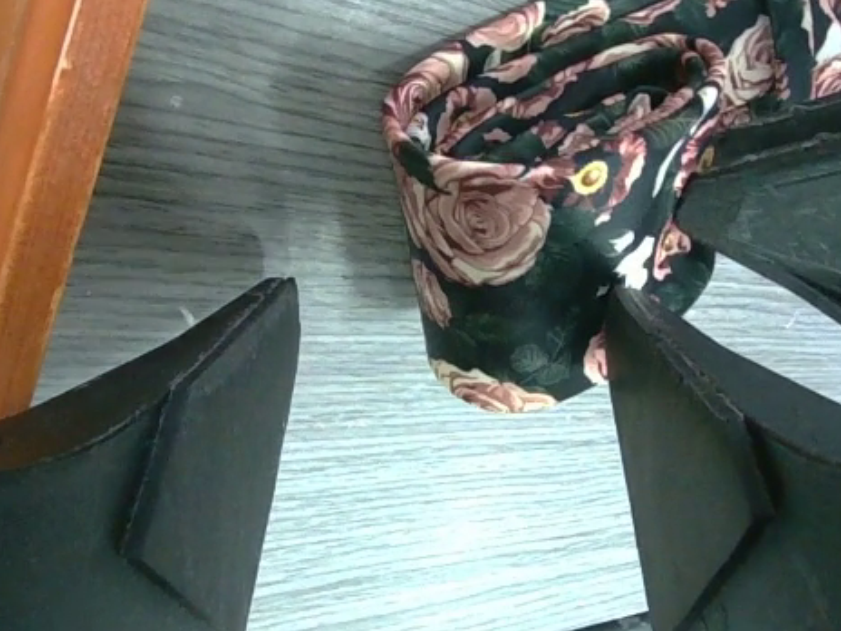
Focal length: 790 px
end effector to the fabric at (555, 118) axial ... 1.4 inches
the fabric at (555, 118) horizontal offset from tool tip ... 0.9 inches right
